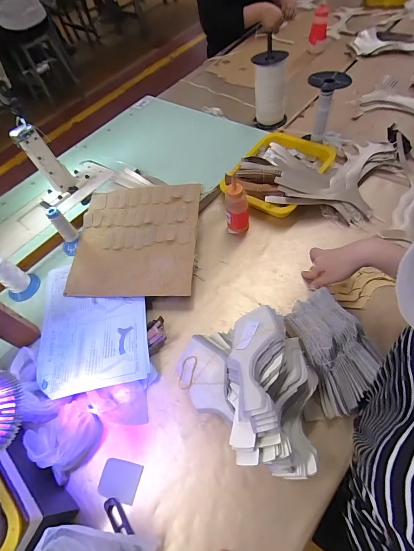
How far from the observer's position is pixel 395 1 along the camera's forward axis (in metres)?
1.187

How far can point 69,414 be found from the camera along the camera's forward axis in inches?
19.28

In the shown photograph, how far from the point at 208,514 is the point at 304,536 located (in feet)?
0.428

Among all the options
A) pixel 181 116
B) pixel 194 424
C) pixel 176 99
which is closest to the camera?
pixel 194 424

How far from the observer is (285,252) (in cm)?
65.5

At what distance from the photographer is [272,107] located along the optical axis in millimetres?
844

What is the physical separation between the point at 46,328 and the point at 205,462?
39.0 centimetres

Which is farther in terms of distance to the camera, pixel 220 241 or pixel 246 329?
pixel 220 241

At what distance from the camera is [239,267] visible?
25.39 inches

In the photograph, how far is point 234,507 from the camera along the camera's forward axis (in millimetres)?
438

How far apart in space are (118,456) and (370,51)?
1331mm

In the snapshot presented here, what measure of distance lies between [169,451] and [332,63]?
1.315 meters

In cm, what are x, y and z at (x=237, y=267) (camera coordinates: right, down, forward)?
(6.4, -1.8, 64.7)

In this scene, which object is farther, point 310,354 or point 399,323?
point 399,323

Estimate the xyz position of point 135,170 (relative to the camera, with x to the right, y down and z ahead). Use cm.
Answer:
(-18.8, -27.4, 80.5)

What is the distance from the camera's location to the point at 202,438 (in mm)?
491

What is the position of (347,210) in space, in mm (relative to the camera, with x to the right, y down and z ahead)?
(304, -140, 666)

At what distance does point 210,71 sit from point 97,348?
1081 millimetres

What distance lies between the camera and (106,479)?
1.568 ft

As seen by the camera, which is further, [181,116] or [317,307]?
[181,116]

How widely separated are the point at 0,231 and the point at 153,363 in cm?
56.8

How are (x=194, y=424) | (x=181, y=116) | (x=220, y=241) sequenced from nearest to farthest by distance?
(x=194, y=424) < (x=220, y=241) < (x=181, y=116)

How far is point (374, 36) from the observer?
1.008 meters
